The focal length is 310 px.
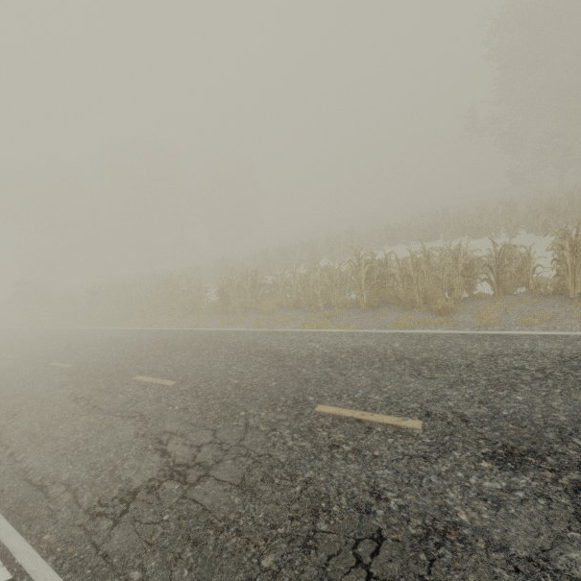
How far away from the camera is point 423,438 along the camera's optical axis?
14.0ft

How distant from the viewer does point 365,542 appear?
10.4ft

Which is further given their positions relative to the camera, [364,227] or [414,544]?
[364,227]

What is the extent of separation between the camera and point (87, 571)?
3580 mm

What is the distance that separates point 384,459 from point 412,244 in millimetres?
22468

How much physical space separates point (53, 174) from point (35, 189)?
515cm

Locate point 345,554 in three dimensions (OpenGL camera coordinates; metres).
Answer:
(0.56, -2.70, -3.09)

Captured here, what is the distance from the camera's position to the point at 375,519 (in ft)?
11.0

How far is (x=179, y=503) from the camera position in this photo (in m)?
4.17

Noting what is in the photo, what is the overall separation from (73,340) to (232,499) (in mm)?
14633

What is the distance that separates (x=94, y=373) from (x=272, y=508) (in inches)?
333

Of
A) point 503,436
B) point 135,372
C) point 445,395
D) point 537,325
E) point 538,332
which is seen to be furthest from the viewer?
point 135,372

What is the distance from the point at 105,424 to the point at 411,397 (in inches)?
248

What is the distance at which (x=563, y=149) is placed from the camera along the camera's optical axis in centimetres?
2565

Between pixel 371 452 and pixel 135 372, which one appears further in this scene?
pixel 135 372

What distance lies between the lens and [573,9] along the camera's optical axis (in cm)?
2463

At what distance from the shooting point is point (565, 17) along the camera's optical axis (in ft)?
82.2

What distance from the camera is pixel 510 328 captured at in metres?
7.20

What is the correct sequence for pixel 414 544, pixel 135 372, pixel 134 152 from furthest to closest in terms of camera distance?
pixel 134 152, pixel 135 372, pixel 414 544

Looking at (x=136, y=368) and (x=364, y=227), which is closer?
(x=136, y=368)

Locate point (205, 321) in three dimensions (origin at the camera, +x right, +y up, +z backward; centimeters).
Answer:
(-387, -140, -1391)

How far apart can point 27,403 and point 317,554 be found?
947cm
